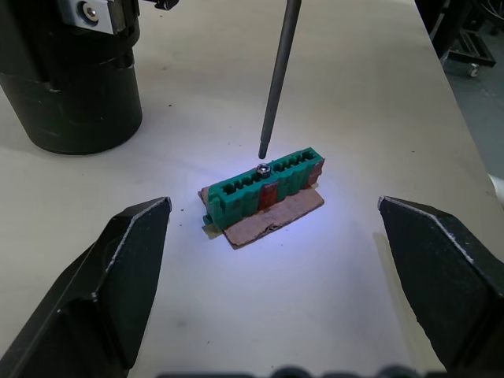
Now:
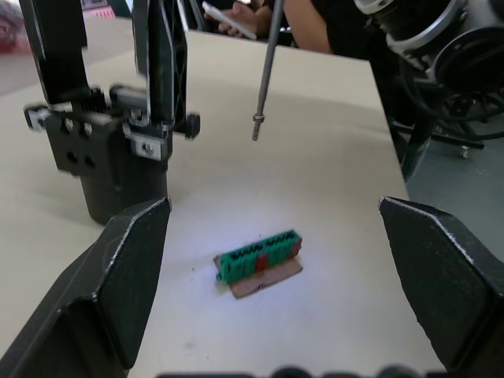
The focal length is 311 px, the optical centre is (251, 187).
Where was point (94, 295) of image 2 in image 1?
on the gripper
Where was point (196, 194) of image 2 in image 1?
[175, 106]
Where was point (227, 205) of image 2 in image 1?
[218, 119]
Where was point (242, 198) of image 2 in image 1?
[238, 110]
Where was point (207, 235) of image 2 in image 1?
[191, 159]
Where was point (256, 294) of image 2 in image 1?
[262, 239]
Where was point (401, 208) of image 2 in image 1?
on the gripper
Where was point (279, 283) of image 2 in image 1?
[293, 223]
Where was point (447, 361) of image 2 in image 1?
on the gripper
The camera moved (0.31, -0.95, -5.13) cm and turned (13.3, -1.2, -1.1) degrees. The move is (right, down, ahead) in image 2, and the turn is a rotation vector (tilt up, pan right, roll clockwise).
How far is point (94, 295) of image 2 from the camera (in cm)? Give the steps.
In image 1: it moves with the camera, so can't triangulate
Estimated depth ≈ 5.7 cm
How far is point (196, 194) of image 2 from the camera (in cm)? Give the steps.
In image 1: (175, 106)
Lens distortion: small
With the camera's turn undone = (175, 106) rotated by (-13.3, 1.2, 1.1) degrees = (185, 179)
Parallax in y = 179 - 194 = -15 px
Pixels from centre = 179 - 187 = -8 px
Depth = (focal length × move down - pixels from centre × move ahead) / parallax = (311 × (-0.95) - (-8) × (-5.13)) / (-15) = (-295.45 - 41.04) / (-15) = -336.49 / (-15) = 22.4 cm
